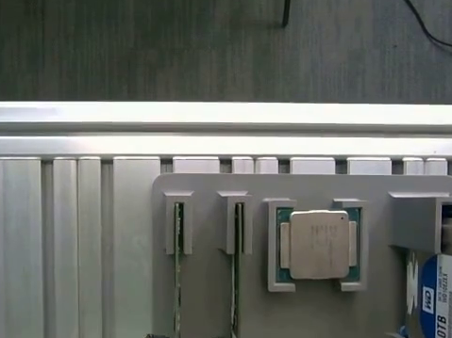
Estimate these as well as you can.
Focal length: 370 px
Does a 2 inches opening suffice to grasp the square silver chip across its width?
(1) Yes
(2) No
(1)
